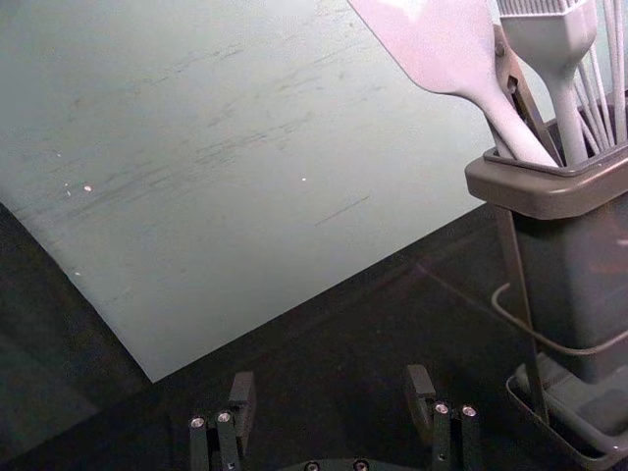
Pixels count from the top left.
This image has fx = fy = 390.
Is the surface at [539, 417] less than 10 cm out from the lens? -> No
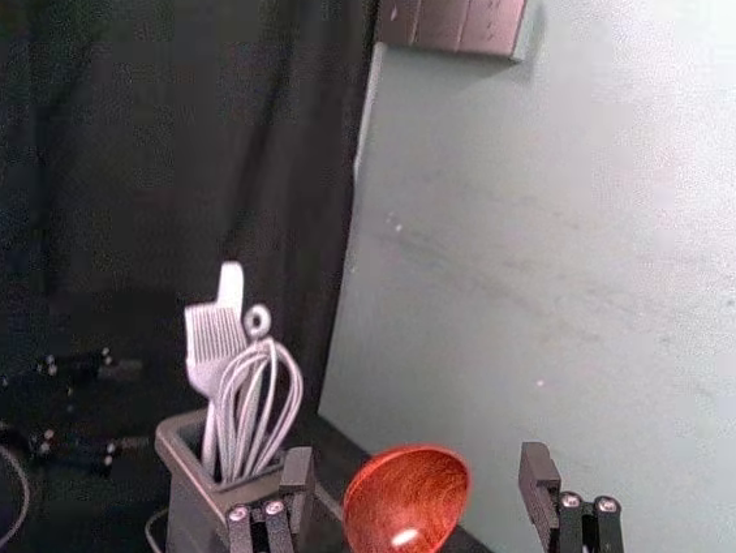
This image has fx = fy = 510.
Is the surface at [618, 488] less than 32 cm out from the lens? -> No
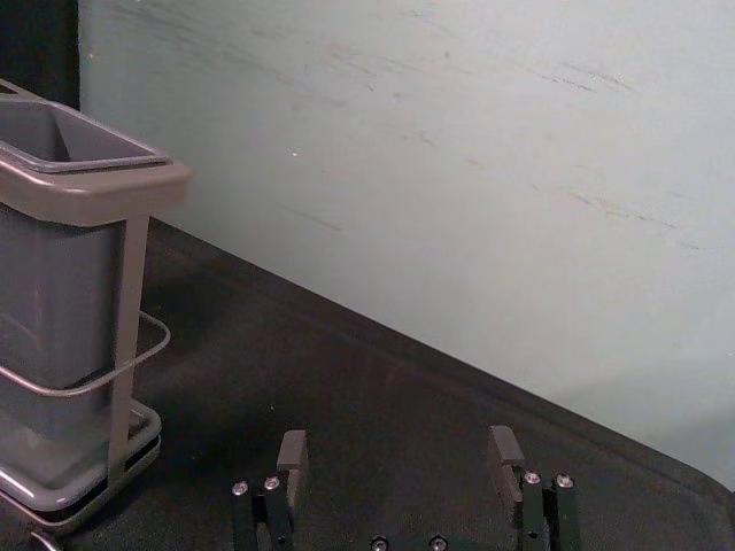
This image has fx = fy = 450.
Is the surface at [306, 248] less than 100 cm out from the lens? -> Yes
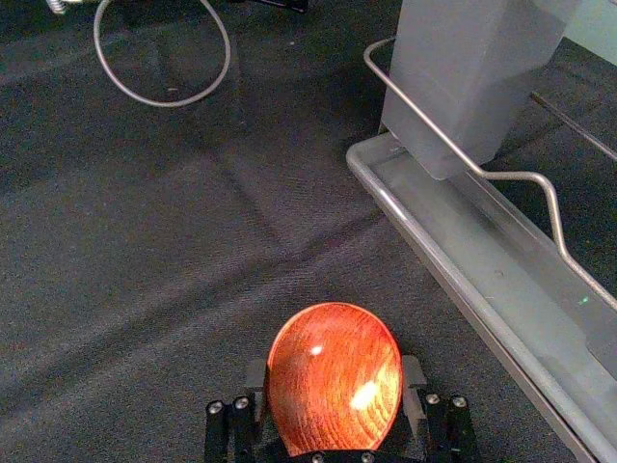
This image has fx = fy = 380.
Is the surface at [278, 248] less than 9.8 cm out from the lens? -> No
